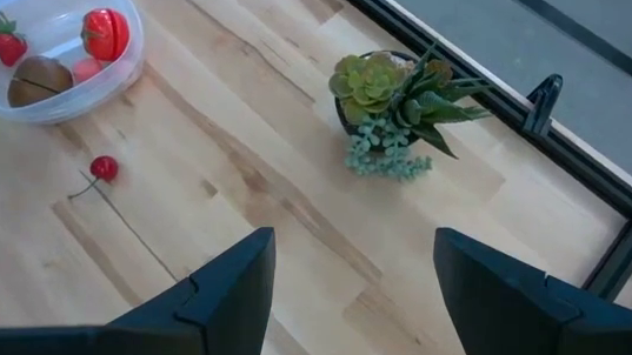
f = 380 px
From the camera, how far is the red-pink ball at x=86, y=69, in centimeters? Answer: 41.0 centimeters
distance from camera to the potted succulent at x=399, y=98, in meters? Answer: 0.329 meters
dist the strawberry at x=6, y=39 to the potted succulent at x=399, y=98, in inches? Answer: 16.8 inches
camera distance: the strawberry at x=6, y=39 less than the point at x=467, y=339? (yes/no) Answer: no
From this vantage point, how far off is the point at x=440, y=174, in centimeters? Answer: 39.9 centimeters
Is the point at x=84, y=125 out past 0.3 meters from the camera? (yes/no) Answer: yes
